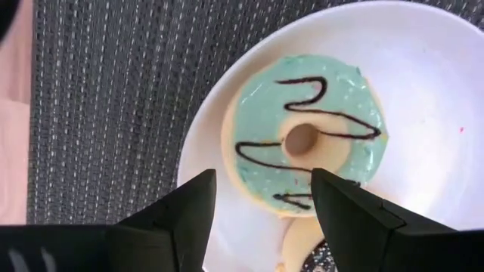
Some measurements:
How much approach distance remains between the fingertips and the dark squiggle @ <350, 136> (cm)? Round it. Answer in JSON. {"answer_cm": 1}
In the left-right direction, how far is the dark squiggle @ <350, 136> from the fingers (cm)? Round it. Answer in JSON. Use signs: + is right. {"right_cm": 4}
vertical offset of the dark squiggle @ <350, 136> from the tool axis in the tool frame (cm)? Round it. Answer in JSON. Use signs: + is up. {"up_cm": 2}
